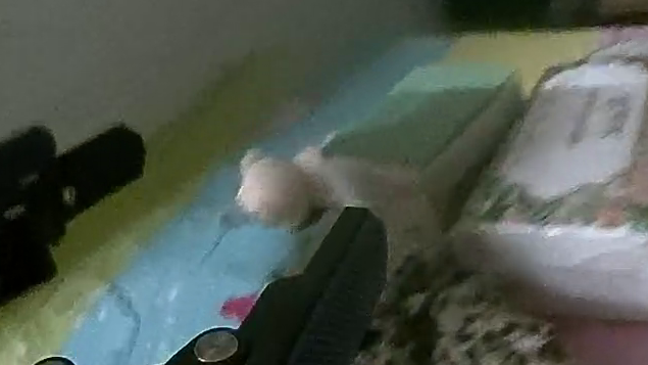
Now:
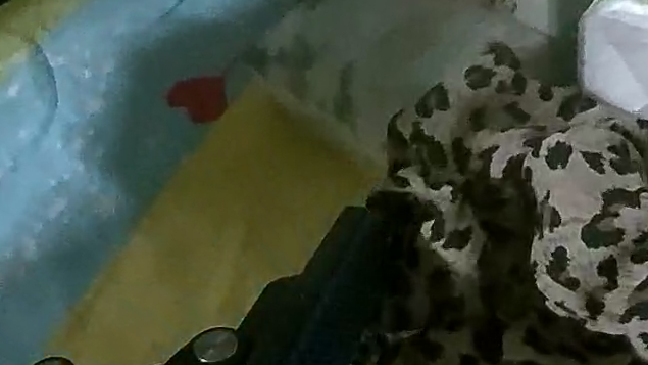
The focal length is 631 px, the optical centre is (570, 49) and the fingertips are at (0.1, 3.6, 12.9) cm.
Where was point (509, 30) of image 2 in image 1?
[419, 244]
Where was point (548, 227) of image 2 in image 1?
[439, 337]
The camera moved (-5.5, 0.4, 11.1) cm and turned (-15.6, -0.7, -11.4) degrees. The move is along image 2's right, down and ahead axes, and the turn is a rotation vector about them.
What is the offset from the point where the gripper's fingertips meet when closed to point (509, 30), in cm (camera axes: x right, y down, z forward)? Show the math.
Match in image 1: (419, 244)
Lens distortion: too large to triangulate
Depth ≈ 16.9 cm
Right of the camera = (x - centre x) · depth / focal length = (509 - 570) · 16.9 / 631 = -1.6 cm
Down from the camera = (y - centre y) · depth / focal length = (30 - 49) · 16.9 / 631 = -0.5 cm
From the fingertips = (right, down, depth) - fingertips = (-1.6, -0.5, 16.9) - (0.1, 3.6, 12.9) = (-1.7, -4.1, 4.0) cm
Would closing now pinch that exact spot? no
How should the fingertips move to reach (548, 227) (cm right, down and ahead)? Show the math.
Match in image 1: (439, 337)
Lens distortion: too large to triangulate
Depth ≈ 11.0 cm
Right of the camera = (x - centre x) · depth / focal length = (548 - 570) · 11.0 / 631 = -0.4 cm
Down from the camera = (y - centre y) · depth / focal length = (227 - 49) · 11.0 / 631 = 3.1 cm
From the fingertips = (right, down, depth) - fingertips = (-0.4, 3.1, 11.0) - (0.1, 3.6, 12.9) = (-0.5, -0.5, -1.9) cm
Would closing now pinch that exact spot? yes
